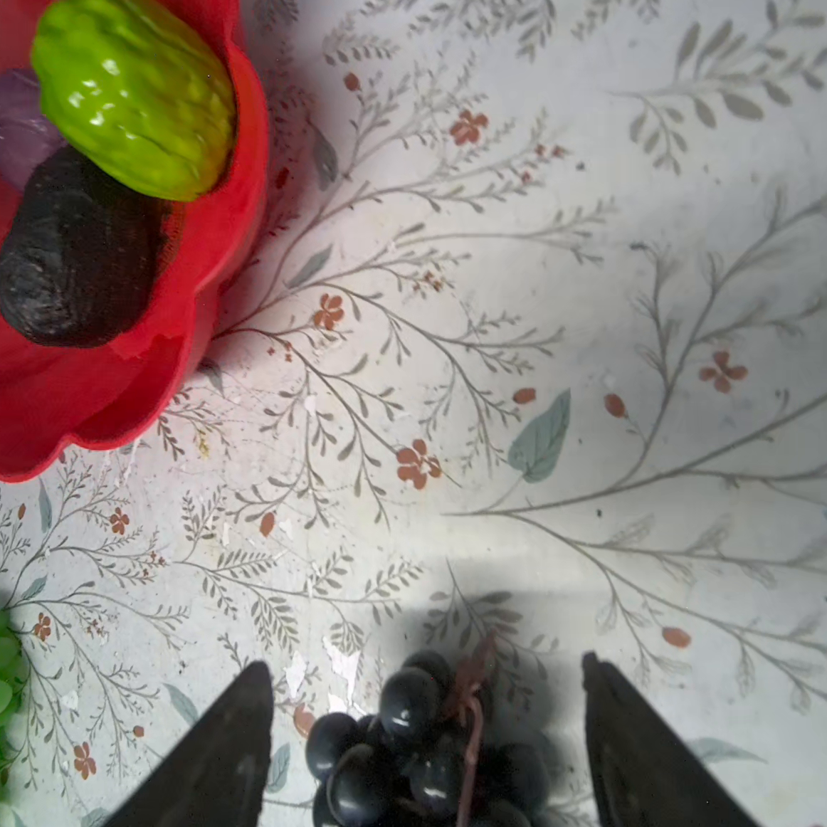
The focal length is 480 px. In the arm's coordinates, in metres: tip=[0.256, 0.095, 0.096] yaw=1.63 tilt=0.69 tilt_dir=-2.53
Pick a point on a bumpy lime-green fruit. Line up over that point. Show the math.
Bumpy lime-green fruit: at (136, 90)
Where the gripper would land: (521, 591)
Error right in the picture ≈ -0.133 m
Error up in the picture ≈ 0.177 m
Picture right, in the arm's axes = (cos(yaw), sin(yaw)) = (cos(1.63), sin(1.63)) = (-0.059, 0.998)
Picture up, in the arm's axes = (-sin(yaw), cos(yaw)) = (-0.998, -0.059)
Move = error right · picture right + error up · picture up = -0.133 · (-0.059, 0.998) + 0.177 · (-0.998, -0.059) = (-0.169, -0.143) m
New position = tip + move = (0.256, 0.095) + (-0.169, -0.143) = (0.087, -0.048) m
Distance to move = √((-0.169)² + (-0.143)²) = 0.221 m
Lined up to begin with (within 0.02 m)? 0.221 ≥ 0.02, so no
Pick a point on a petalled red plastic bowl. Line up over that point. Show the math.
Petalled red plastic bowl: at (36, 398)
Where the gripper would land: (521, 591)
Error right in the picture ≈ -0.243 m
Error up in the picture ≈ 0.076 m
Picture right, in the arm's axes = (cos(yaw), sin(yaw)) = (cos(1.63), sin(1.63)) = (-0.059, 0.998)
Picture up, in the arm's axes = (-sin(yaw), cos(yaw)) = (-0.998, -0.059)
Move = error right · picture right + error up · picture up = -0.243 · (-0.059, 0.998) + 0.076 · (-0.998, -0.059) = (-0.062, -0.247) m
New position = tip + move = (0.256, 0.095) + (-0.062, -0.247) = (0.194, -0.152) m
Distance to move = √((-0.062)² + (-0.247)²) = 0.255 m
Lined up to begin with (within 0.02 m)? 0.255 ≥ 0.02, so no
